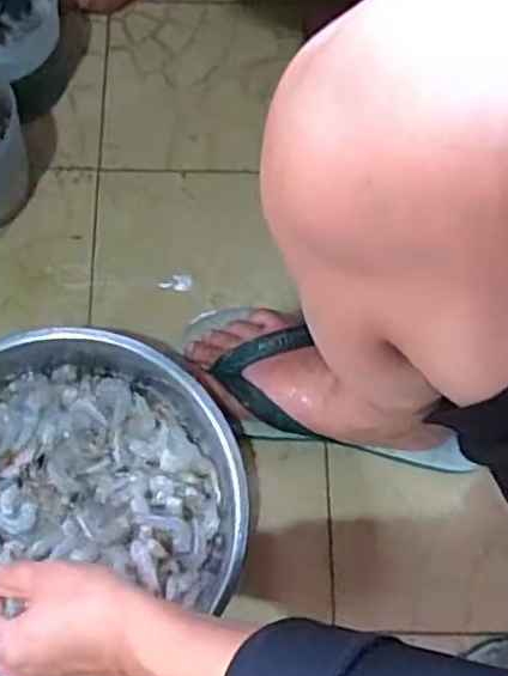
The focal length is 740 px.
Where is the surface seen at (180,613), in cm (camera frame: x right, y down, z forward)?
(-3.7, 13.9, 37.2)

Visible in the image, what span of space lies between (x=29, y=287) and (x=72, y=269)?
41 millimetres

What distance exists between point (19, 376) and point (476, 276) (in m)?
0.446

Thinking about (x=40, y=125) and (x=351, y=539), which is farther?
(x=40, y=125)

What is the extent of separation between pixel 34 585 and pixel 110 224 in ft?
1.166

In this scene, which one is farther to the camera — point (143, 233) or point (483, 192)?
point (143, 233)

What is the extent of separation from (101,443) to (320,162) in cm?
40.3

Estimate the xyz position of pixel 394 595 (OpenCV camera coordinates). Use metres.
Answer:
(0.108, 0.199, 0.589)

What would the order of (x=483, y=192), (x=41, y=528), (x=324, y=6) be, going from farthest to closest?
(x=324, y=6) → (x=41, y=528) → (x=483, y=192)

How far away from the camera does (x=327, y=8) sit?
2.477ft

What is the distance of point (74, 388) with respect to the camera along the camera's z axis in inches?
23.05

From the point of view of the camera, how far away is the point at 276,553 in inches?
23.28

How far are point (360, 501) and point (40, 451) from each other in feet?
0.849

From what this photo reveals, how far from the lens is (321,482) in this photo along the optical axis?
0.610 meters

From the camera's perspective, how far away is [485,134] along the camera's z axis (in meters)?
0.192

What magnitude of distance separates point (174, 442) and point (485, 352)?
372 mm

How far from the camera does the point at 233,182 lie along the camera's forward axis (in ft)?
2.278

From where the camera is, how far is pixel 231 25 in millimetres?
757

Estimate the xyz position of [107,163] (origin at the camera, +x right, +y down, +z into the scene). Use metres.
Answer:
(-0.139, -0.166, 0.697)

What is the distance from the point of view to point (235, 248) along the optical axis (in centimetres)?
67.3

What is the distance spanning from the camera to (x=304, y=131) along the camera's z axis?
22.9cm

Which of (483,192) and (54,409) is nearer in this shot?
(483,192)

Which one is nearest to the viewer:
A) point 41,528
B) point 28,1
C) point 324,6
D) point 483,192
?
point 483,192
